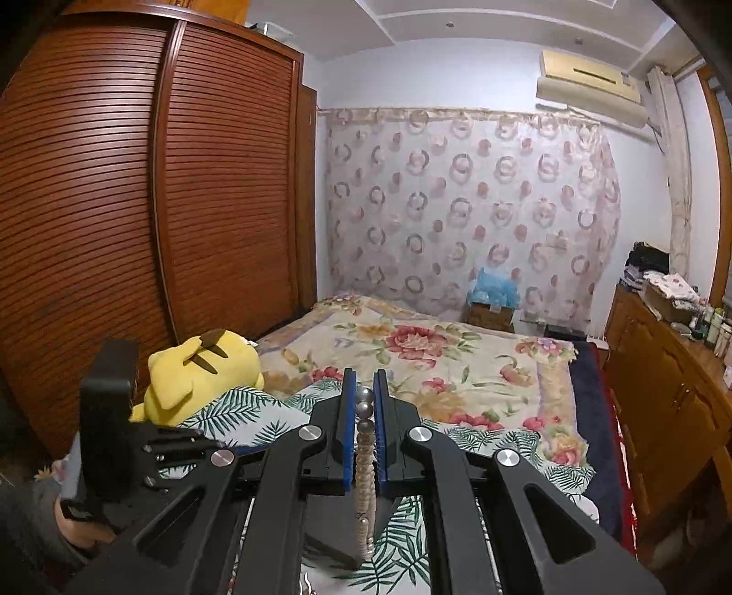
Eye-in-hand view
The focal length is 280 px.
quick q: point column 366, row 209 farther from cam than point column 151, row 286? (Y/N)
Y
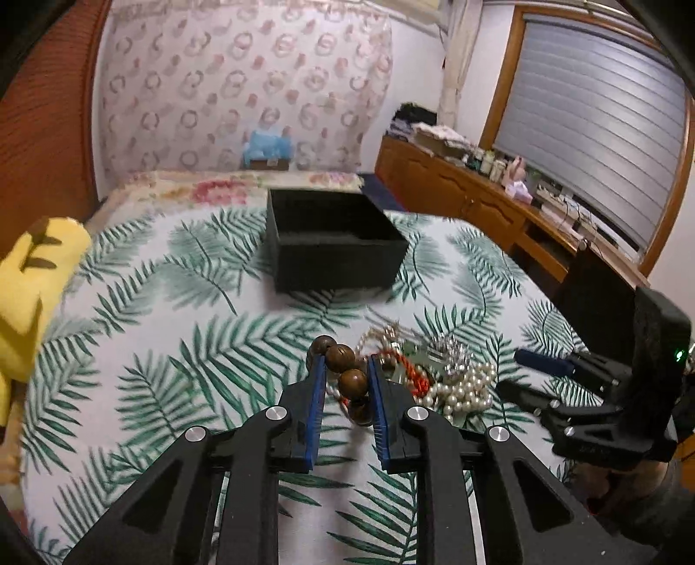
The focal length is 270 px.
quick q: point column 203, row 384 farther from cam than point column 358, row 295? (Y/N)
N
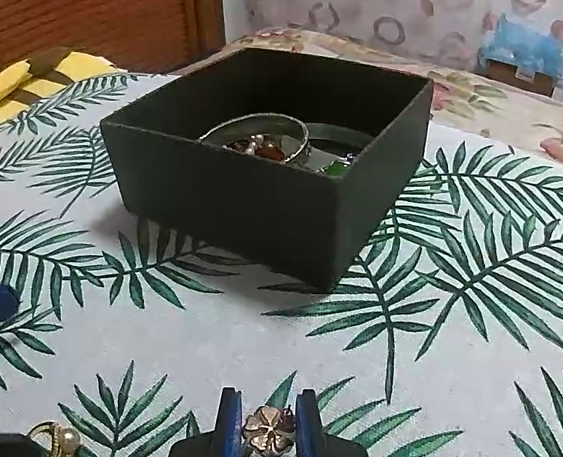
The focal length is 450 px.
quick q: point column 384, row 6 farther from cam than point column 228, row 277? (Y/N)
Y
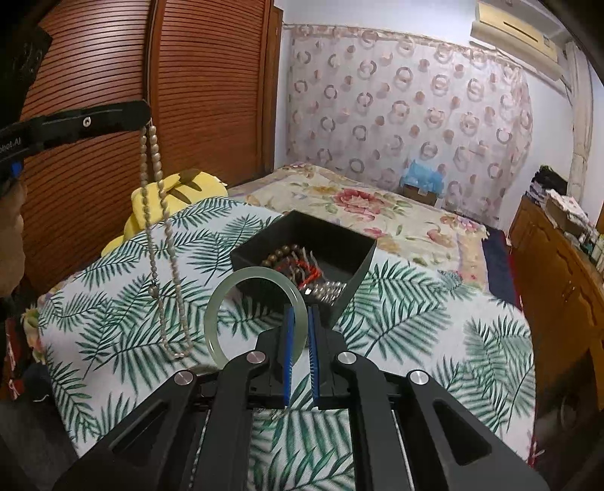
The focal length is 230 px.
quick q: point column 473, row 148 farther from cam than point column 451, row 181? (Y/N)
N
